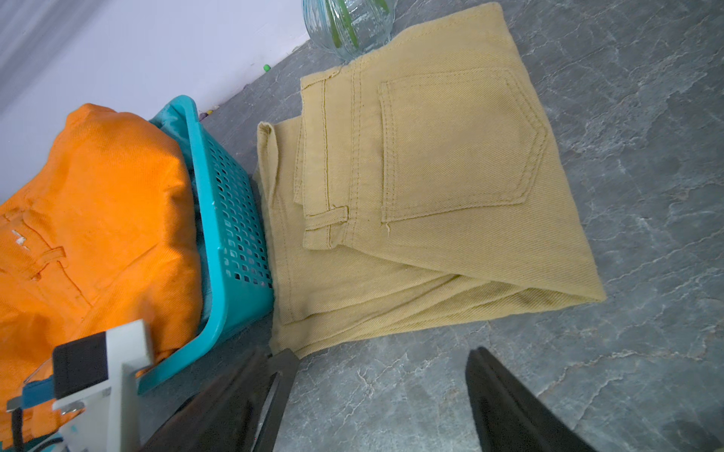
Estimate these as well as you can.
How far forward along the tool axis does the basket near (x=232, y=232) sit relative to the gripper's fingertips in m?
0.134
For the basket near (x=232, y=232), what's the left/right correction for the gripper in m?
left: 0.116
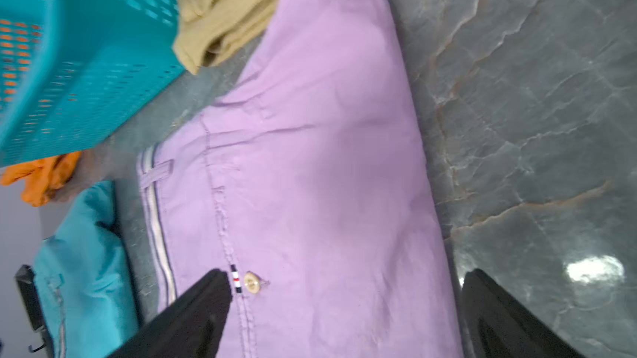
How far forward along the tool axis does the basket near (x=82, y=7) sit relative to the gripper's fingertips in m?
0.104
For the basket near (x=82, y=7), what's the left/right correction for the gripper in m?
left: 0.156
